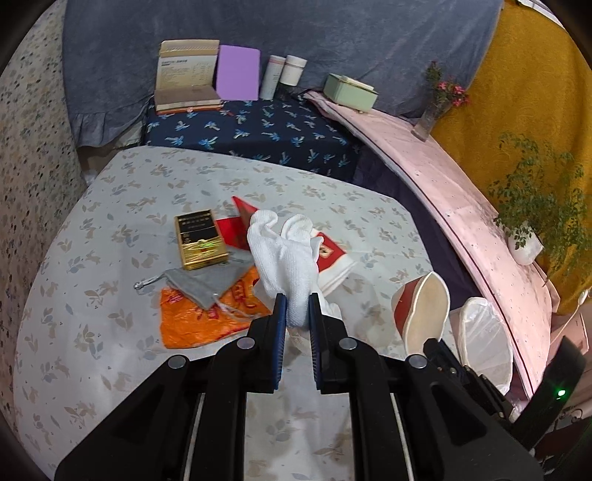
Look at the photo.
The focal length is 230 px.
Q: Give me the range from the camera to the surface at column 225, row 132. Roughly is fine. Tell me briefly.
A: Estimated at 53 centimetres.
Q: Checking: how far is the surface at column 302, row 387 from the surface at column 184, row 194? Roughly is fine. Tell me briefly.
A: Around 32 centimetres.
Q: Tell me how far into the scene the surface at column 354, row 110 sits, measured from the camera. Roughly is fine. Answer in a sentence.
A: The surface at column 354, row 110 sits about 81 centimetres away.
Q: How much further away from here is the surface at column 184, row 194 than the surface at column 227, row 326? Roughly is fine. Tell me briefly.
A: 11 centimetres more distance.
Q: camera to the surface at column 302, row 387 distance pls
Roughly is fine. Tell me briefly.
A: Around 21 centimetres.
